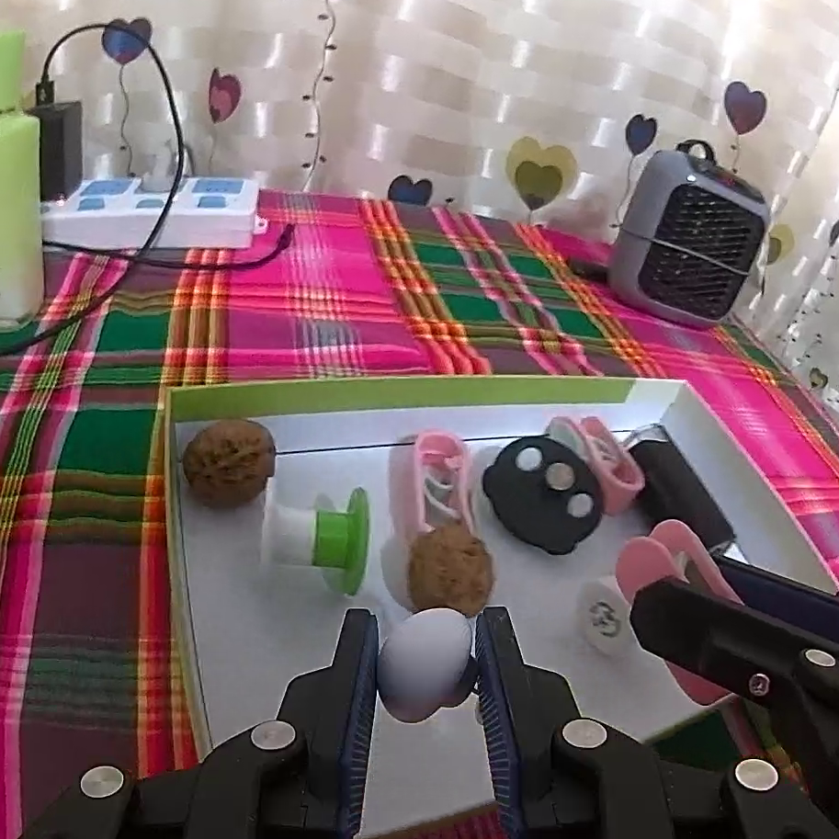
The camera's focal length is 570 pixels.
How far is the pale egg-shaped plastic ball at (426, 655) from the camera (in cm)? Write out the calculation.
Actual size: about 2.2 cm
Edges: (426, 608), (428, 718)
Apparent size = sqrt((428 - 426)^2 + (718 - 608)^2) = 110 px
Distance = focal length * actual size / apparent size = 570 * 2.2 / 110 = 11.4 cm
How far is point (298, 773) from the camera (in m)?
0.07
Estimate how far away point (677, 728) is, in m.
0.17
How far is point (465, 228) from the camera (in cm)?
44.3
